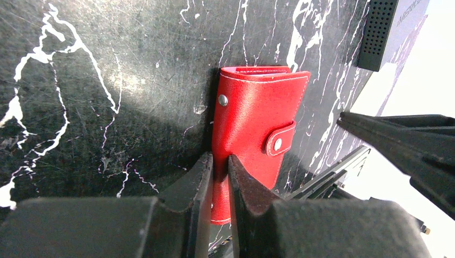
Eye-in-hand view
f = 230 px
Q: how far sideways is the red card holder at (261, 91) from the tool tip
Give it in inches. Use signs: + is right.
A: +0.9
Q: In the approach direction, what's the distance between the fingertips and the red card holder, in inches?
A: 0.7
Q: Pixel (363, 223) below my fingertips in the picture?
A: yes
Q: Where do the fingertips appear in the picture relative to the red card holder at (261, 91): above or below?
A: below
